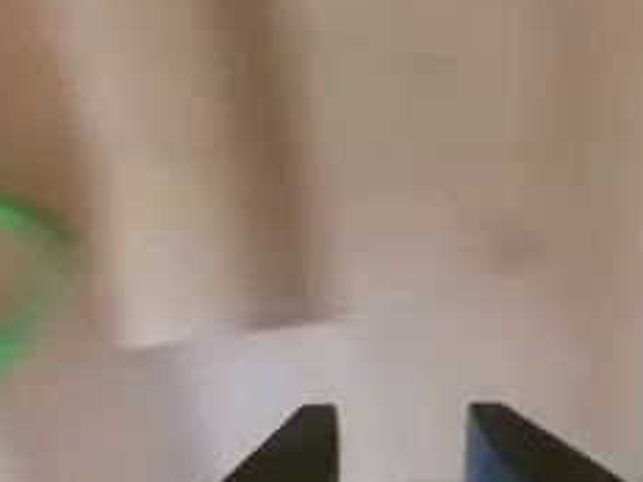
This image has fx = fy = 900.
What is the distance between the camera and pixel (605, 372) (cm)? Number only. 18.9
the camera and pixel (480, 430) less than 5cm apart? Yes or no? no
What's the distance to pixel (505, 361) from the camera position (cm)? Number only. 18.9
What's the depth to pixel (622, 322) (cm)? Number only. 18.7
